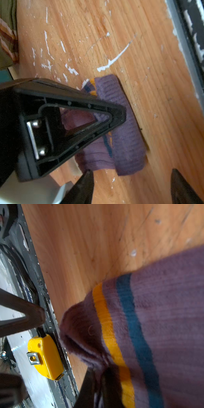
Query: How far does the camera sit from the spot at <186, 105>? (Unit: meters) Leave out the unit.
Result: 0.086
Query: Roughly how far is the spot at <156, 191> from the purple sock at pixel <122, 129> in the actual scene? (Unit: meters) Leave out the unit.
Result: 0.078
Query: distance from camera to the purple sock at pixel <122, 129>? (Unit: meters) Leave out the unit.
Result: 0.121
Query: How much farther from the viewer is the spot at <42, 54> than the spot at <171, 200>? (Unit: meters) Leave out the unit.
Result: 0.121
